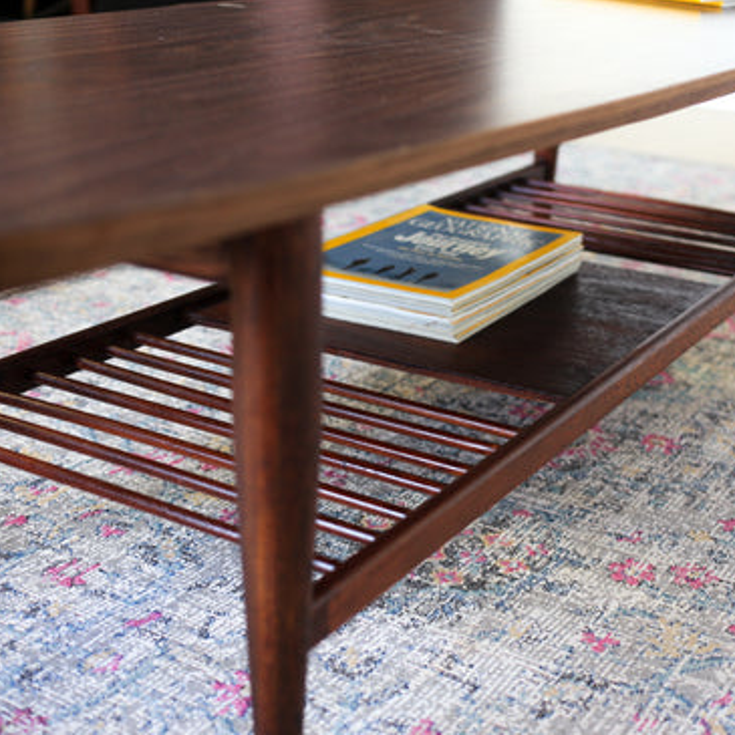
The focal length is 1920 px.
### what depth is the stack of books near x=442, y=270 at
No need to be exact. Spell it out.
one hundred seventy-seven centimetres

### the depth at point x=407, y=323? No need to be exact. Spell it out.
one hundred seventy-one centimetres

### Camera-to-point x=576, y=476 range? No need to be exact. Spell it out.
one hundred seventy-five centimetres

### What distance is point x=693, y=584 from the camera at? No need to be exact. Spell it out.
one hundred fifty-nine centimetres

### Tell me how far into the scene point x=343, y=184 sits, measured from the camera. No need to be exact. Spell it out.
one hundred nineteen centimetres

### Compute the norm of the vector from the stack of books near x=442, y=270 to point x=343, y=184. No need to be exact. Spell it out.
fifty-eight centimetres

